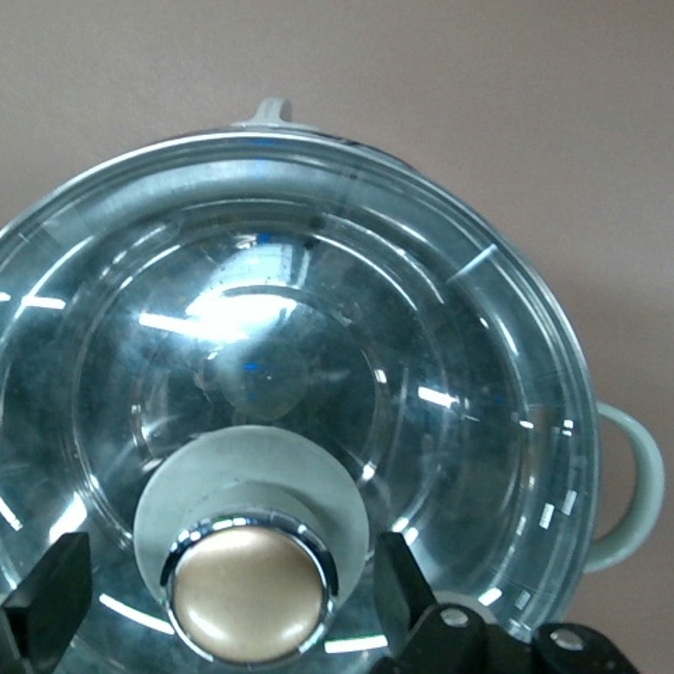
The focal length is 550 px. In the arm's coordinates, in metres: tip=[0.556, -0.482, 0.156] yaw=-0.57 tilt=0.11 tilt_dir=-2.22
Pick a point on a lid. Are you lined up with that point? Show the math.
Lid: at (233, 407)
Where the gripper would land: (232, 548)
Gap right in the picture ≈ -0.002 m
Gap up in the picture ≈ 0.029 m
Picture right, in the arm's axes = (cos(yaw), sin(yaw)) = (cos(-0.57), sin(-0.57)) = (0.842, -0.540)
Picture up, in the arm's axes = (-sin(yaw), cos(yaw)) = (0.540, 0.842)
Move = gap right · picture right + gap up · picture up = -0.002 · (0.842, -0.540) + 0.029 · (0.540, 0.842) = (0.014, 0.025) m
New position = tip + move = (0.556, -0.482) + (0.014, 0.025) = (0.570, -0.457) m
Distance to move = √(0.014² + 0.025²) = 0.029 m
Lined up (within 0.02 m)? 0.029 ≥ 0.02, so no
